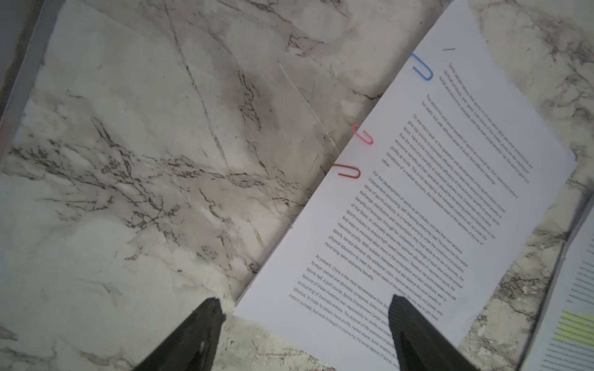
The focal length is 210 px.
How far does the camera sit from the spot at pixel x=545, y=224? I need it in millimetres.

Roughly 223 mm

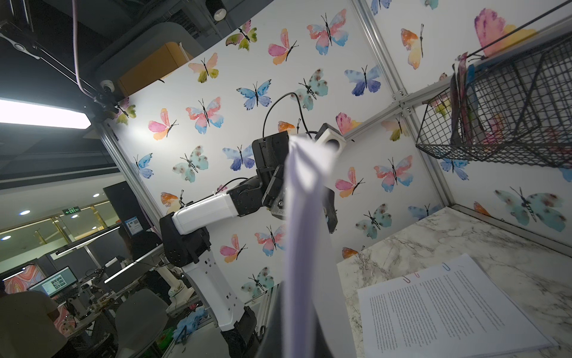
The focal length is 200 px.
How far does the camera sit from the spot at pixel x=519, y=99? I need it in millimetres.

Roughly 356 mm

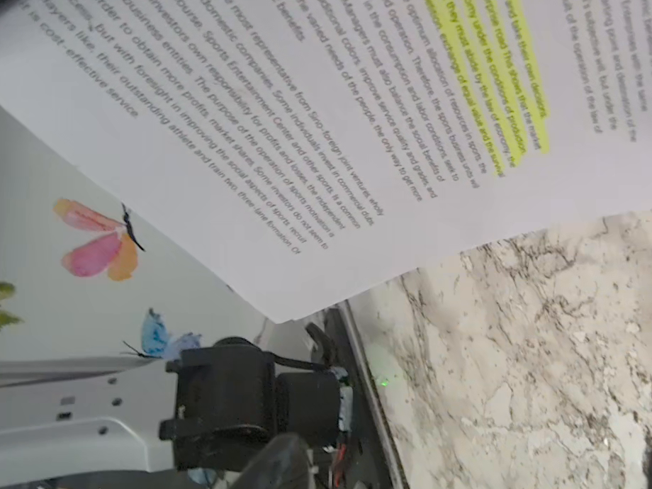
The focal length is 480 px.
How far does the camera sit from the spot at pixel x=468, y=487? I need it in millimetres.

Roughly 313 mm

